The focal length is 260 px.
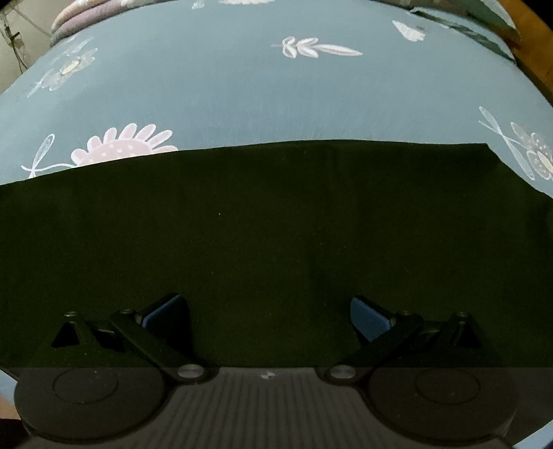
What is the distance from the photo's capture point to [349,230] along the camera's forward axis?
154 mm

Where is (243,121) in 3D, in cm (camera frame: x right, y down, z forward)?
(-2.2, -10.4, 21.4)

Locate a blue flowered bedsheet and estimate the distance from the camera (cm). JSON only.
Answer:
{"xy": [241, 93], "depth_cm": 23.5}

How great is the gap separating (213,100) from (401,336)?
257mm

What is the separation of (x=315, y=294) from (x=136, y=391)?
110mm

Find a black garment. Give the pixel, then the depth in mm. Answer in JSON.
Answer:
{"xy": [276, 225], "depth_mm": 158}

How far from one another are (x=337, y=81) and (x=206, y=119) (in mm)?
150

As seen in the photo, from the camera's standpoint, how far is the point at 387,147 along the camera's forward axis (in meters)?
0.177

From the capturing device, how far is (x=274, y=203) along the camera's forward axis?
16.4 centimetres

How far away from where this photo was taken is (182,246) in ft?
0.507

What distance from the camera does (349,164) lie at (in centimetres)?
17.3

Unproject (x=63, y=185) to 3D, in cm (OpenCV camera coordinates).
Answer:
(-19.2, -4.9, 18.1)

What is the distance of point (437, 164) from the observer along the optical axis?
6.65 inches

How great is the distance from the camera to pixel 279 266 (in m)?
0.147

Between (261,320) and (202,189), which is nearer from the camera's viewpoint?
(261,320)

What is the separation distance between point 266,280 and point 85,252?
13.4 cm

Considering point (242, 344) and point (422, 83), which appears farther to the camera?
point (422, 83)

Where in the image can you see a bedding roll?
[90, 13]

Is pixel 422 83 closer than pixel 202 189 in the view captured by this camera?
No

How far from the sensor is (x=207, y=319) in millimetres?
136
